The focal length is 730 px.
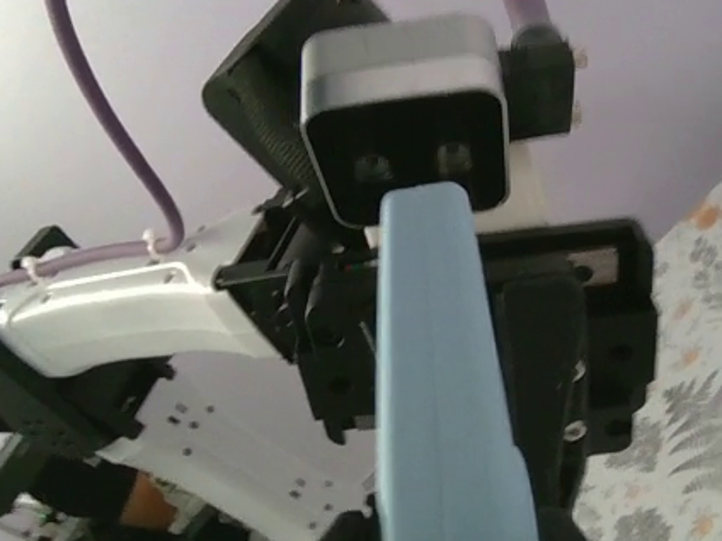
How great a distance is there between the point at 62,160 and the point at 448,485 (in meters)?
0.798

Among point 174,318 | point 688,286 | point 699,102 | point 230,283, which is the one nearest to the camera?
point 230,283

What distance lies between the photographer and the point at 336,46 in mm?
160

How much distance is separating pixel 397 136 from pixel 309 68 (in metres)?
0.024

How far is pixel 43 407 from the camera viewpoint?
1.521 ft

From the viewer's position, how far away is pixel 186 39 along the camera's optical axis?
72.8cm

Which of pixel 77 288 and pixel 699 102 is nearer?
pixel 77 288

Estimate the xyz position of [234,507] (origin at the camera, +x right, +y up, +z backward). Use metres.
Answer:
(-0.089, -0.170, -0.531)

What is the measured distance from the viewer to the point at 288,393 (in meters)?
0.919

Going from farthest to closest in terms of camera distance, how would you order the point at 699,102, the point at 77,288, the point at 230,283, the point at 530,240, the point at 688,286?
1. the point at 699,102
2. the point at 688,286
3. the point at 77,288
4. the point at 230,283
5. the point at 530,240

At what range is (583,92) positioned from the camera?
0.712 meters

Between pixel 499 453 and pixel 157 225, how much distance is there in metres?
0.782

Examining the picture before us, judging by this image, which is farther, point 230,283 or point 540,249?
point 230,283

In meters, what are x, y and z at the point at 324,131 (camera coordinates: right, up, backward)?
(-0.007, 0.030, -0.160)

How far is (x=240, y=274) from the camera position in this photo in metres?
0.323

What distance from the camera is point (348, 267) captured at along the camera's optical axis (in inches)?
7.96

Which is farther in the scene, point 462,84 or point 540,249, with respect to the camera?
point 540,249

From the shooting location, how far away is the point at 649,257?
0.198 meters

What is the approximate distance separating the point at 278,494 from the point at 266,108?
358 millimetres

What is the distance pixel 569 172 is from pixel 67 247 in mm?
498

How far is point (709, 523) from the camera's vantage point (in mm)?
460

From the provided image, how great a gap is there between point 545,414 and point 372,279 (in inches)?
2.31

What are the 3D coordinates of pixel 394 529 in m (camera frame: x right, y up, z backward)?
(0.003, -0.026, -0.073)
